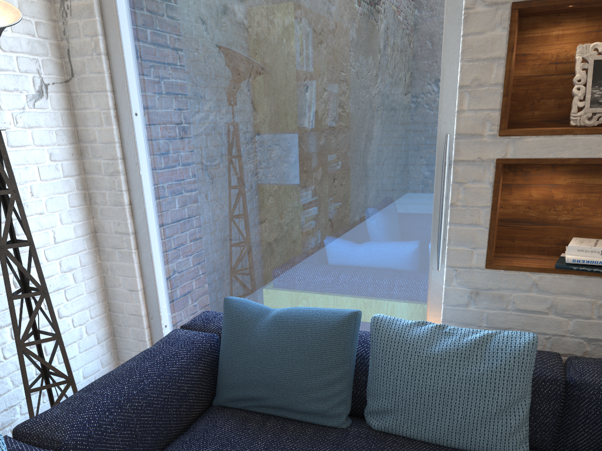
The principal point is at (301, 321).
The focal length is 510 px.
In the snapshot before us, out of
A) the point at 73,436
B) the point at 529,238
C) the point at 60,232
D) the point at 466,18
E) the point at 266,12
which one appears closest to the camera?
the point at 73,436

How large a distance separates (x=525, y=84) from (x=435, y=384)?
105 centimetres

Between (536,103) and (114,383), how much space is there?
1.67 m

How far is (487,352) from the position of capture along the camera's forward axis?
1549 millimetres

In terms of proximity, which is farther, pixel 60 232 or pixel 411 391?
pixel 60 232

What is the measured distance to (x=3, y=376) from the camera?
228cm

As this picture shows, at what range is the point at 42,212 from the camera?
2374 millimetres

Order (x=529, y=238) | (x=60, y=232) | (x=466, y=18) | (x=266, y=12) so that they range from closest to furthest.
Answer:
(x=466, y=18) < (x=529, y=238) < (x=266, y=12) < (x=60, y=232)

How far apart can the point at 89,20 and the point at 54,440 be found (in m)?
1.89

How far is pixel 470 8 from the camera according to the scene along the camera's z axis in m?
1.56

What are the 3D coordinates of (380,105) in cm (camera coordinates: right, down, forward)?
(31, -84, 201)

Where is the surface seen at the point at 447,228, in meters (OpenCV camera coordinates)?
(0.57, -0.36, 2.01)

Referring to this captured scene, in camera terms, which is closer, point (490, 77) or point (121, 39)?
point (490, 77)

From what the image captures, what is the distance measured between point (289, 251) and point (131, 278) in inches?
35.1

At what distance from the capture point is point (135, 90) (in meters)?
2.39

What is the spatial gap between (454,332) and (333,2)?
134cm

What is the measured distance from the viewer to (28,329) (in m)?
1.94

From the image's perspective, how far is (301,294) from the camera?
2440mm

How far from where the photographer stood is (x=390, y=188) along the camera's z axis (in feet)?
6.91

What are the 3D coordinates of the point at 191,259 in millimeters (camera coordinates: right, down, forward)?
(-560, -312, 2618)

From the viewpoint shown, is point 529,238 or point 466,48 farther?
point 529,238

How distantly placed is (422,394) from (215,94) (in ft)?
5.21

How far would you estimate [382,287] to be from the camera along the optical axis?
7.45 ft
